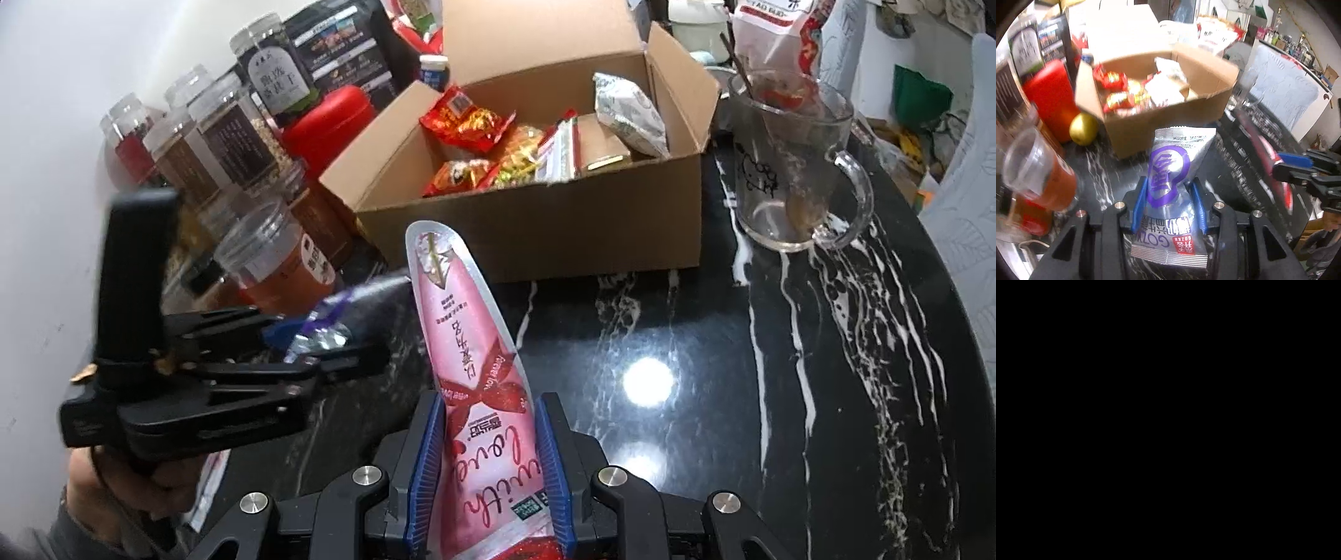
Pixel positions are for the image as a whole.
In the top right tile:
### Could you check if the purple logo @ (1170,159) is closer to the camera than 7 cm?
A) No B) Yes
A

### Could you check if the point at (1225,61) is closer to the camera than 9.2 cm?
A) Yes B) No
B

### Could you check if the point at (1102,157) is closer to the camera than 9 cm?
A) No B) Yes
A

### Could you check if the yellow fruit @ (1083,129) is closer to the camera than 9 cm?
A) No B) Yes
A

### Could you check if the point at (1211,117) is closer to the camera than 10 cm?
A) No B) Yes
A

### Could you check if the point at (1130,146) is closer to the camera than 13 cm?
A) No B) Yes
A

